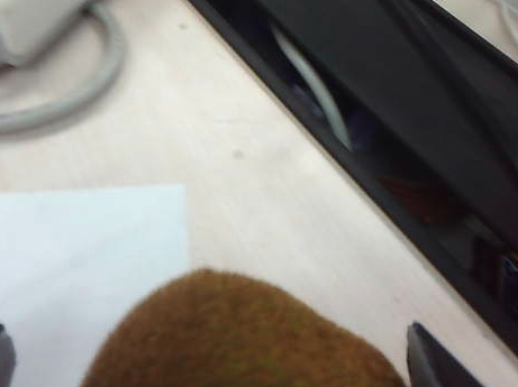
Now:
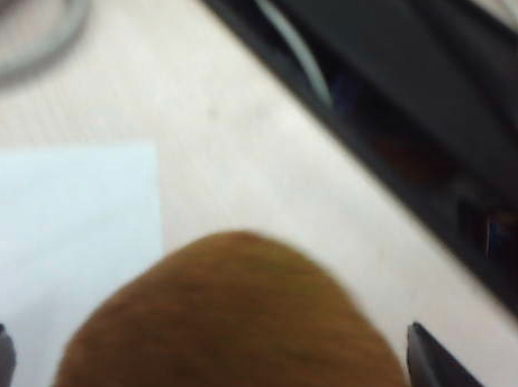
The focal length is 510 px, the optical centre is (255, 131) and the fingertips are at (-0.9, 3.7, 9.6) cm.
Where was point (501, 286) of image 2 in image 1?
[511, 331]
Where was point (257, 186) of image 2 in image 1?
[278, 227]
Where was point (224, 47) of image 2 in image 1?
[248, 90]
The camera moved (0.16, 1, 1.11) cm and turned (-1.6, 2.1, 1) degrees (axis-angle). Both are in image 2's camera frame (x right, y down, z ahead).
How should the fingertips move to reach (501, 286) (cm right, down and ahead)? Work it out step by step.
Same point in image 1: (511, 331)
Lens distortion: small
Without the rotation = (511, 331) rotated by (1.6, -2.1, -1) degrees = (489, 307)
Disparity in y = 307 - 286 = 21 px
Pixels from centre = 307 - 131 = 176 px
Depth = (focal length · move down - pixels from centre · move ahead) / disparity = (510 · 1 - 176 · 1.11) / 21 = (510 - 195.36) / 21 = 314.64 / 21 = 15.0 cm
Right of the camera = (x - centre x) · depth / focal length = (501 - 255) · 15.0 / 510 = 7.2 cm
Down from the camera = (y - centre y) · depth / focal length = (286 - 131) · 15.0 / 510 = 4.6 cm
Offset = (right, down, depth) - fingertips = (7.2, 4.6, 15.0) - (-0.9, 3.7, 9.6) = (8.1, 0.9, 5.4) cm
Between the fingers? no
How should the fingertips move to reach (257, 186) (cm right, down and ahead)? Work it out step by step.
Same point in image 1: (278, 227)
Lens distortion: small
Without the rotation = (278, 227) rotated by (1.6, -2.1, -1) degrees = (261, 212)
Disparity in y = 212 - 186 = 26 px
Pixels from centre = 212 - 131 = 81 px
Depth = (focal length · move down - pixels from centre · move ahead) / disparity = (510 · 1 - 81 · 1.11) / 26 = (510 - 89.91) / 26 = 420.09 / 26 = 16.2 cm
Right of the camera = (x - centre x) · depth / focal length = (257 - 255) · 16.2 / 510 = 0.1 cm
Down from the camera = (y - centre y) · depth / focal length = (186 - 131) · 16.2 / 510 = 1.7 cm
Offset = (right, down, depth) - fingertips = (0.1, 1.7, 16.2) - (-0.9, 3.7, 9.6) = (1.0, -2.0, 6.6) cm
Between the fingers? no
